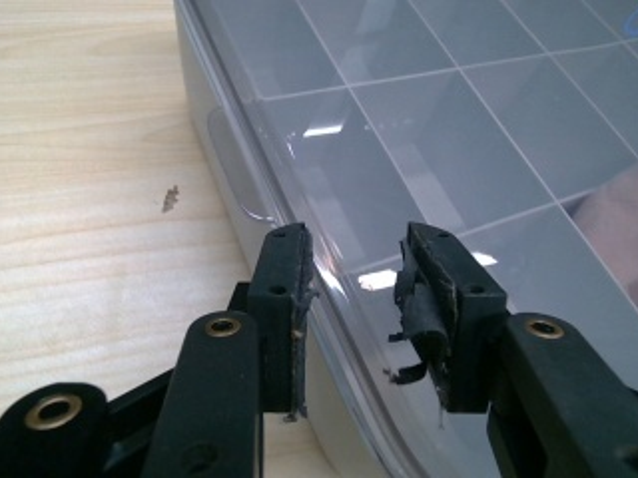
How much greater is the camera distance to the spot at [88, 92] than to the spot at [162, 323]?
0.050 meters.
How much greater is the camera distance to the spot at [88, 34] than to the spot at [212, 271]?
0.056 meters.
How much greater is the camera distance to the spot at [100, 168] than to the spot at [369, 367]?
0.119 meters.
